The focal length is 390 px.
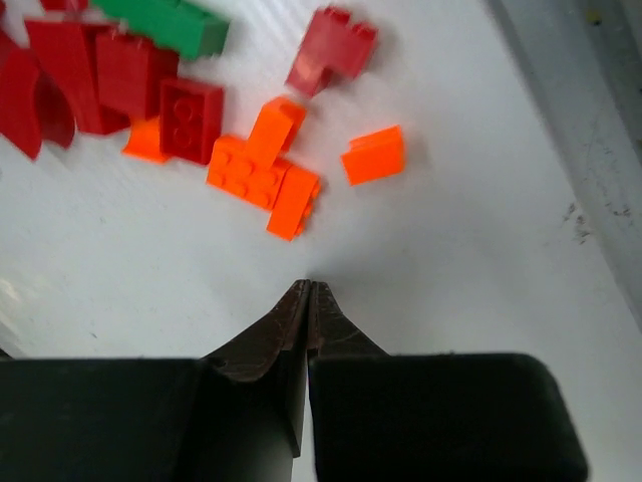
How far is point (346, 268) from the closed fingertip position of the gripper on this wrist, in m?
0.018

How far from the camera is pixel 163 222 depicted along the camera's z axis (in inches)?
6.01

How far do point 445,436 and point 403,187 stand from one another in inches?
3.94

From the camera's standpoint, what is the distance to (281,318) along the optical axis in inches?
4.06

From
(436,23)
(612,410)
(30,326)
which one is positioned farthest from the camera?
(30,326)

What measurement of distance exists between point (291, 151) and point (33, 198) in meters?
0.118

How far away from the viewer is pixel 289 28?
4.26 inches

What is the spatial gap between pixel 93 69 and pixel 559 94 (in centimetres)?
13.6

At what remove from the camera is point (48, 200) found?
0.161 metres

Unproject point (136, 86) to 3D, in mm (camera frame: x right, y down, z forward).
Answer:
(-53, -46, 111)

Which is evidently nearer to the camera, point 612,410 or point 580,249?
point 580,249

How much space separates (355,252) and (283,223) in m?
0.028

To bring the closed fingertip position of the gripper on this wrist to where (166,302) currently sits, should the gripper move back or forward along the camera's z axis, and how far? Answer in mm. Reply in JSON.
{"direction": "forward", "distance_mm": 25}

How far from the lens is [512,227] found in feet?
0.397

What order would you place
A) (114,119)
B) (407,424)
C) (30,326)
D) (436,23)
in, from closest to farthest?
(407,424), (436,23), (114,119), (30,326)

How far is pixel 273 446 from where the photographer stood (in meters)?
0.067

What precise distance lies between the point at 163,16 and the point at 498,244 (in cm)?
11.6

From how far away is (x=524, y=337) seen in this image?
14.0 cm

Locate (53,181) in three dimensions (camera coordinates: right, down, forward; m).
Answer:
(-0.108, -0.026, 0.155)

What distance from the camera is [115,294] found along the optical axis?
0.591ft

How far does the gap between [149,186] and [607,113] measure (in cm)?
15.3

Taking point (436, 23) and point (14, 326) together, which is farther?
point (14, 326)

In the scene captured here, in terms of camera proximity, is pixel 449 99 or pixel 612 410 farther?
pixel 612 410

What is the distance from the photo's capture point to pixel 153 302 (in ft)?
0.580

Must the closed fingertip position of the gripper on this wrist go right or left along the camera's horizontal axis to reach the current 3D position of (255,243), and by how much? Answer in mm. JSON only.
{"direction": "left", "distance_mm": 20}

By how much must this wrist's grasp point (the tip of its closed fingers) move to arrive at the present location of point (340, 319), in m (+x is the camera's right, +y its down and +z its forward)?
(0.010, 0.003, -0.048)

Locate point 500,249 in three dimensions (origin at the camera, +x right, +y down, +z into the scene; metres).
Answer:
(0.057, 0.001, 0.125)
